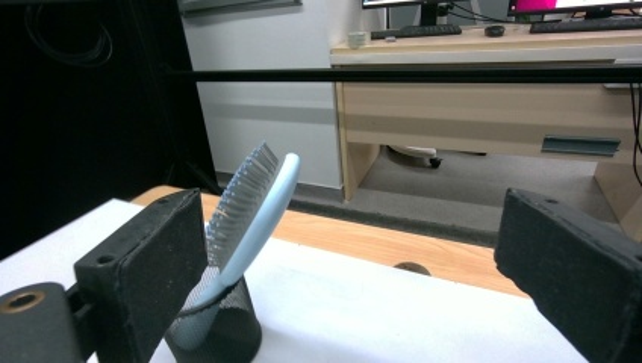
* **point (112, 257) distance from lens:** 0.06 metres
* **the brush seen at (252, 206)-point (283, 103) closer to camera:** the brush seen at (252, 206)
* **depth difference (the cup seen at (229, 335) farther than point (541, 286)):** 0.20 metres
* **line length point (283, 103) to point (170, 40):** 0.54 metres
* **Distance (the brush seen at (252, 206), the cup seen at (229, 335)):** 0.13 metres
